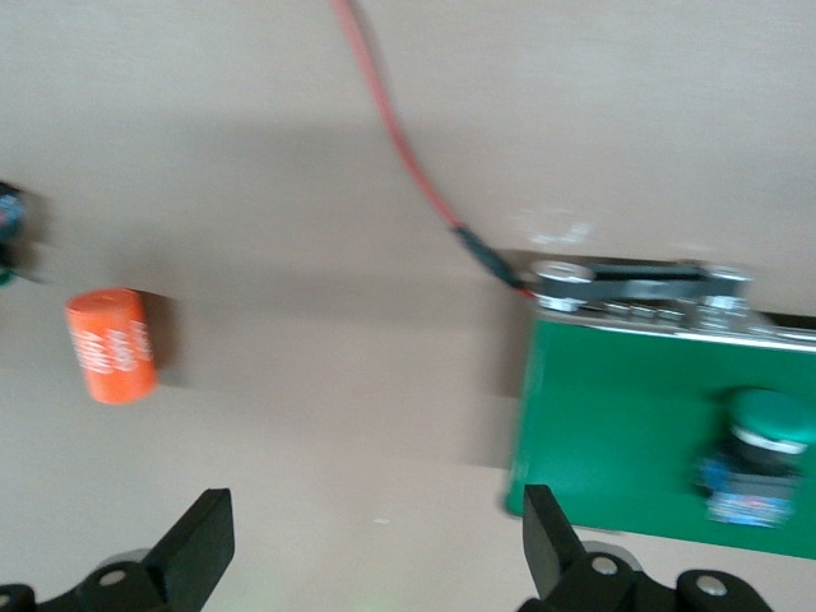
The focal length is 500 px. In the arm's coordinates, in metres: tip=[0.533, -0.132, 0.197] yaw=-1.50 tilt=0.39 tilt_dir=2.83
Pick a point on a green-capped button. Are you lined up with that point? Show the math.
Green-capped button: at (759, 460)
Where the gripper would land: (439, 275)
Gap right in the picture ≈ 0.189 m
Gap up in the picture ≈ -0.072 m
Picture right, in the arm's axes = (cos(yaw), sin(yaw)) = (cos(-1.50), sin(-1.50)) = (0.071, -0.997)
Picture up, in the arm's axes = (-sin(yaw), cos(yaw)) = (0.997, 0.071)
Move = gap right × picture right + gap up × picture up = 0.189 × (0.071, -0.997) + (-0.072) × (0.997, 0.071) = (-0.058, -0.194) m
Goal = tip + move = (0.533, -0.132) + (-0.058, -0.194) = (0.475, -0.326) m
Distance to move = √((-0.058)² + (-0.194)²) = 0.202 m
Lined up (within 0.02 m)? 0.202 ≥ 0.02, so no
